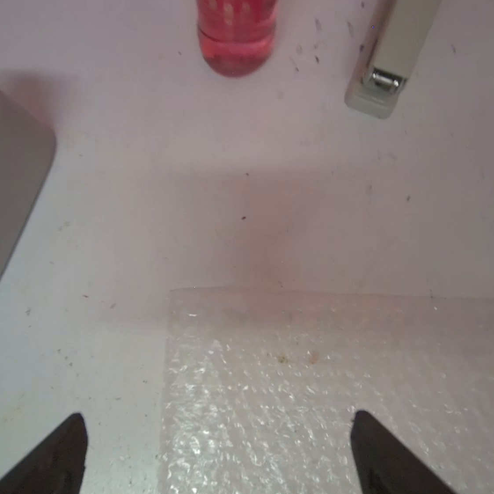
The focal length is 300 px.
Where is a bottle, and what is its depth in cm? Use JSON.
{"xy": [237, 21], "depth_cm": 18.0}
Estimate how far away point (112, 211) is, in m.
0.208
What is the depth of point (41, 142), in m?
0.202
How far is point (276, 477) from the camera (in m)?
0.180
